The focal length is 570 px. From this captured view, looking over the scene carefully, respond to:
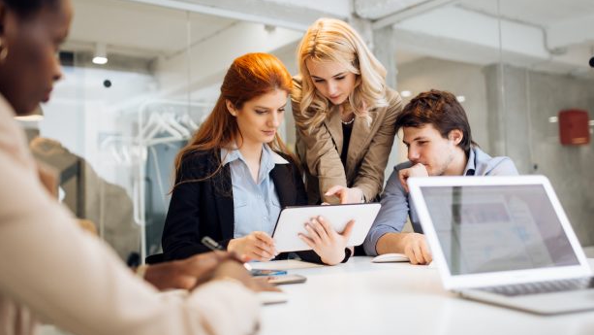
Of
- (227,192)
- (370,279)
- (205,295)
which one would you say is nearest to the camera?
(205,295)

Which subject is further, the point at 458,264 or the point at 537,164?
the point at 537,164

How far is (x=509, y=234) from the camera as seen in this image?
3.78 feet

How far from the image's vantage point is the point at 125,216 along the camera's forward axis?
3.08 metres

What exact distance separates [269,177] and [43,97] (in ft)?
4.63

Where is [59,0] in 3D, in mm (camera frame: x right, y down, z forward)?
(-271, -190, 659)

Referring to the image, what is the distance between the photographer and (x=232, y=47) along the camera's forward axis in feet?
11.1

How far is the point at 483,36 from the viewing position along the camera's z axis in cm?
334

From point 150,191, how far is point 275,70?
1.47 meters

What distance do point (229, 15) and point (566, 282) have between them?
2674 mm

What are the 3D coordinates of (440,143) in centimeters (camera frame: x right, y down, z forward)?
(54, -9, 214)

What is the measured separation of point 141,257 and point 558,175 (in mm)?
2314

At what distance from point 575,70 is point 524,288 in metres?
2.39

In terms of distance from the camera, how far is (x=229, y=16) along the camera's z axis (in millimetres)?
3358

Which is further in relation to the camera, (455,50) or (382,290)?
(455,50)

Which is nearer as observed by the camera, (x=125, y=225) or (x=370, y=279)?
(x=370, y=279)

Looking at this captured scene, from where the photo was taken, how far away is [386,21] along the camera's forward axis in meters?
3.63

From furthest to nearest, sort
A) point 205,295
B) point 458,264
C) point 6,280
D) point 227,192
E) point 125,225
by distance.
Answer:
point 125,225
point 227,192
point 458,264
point 205,295
point 6,280

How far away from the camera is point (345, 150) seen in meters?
2.33

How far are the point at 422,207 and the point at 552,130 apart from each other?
7.71 ft

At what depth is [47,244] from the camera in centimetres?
55

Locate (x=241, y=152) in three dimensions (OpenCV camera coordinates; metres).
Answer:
(-0.20, -0.05, 2.07)

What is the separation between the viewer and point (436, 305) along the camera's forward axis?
100cm
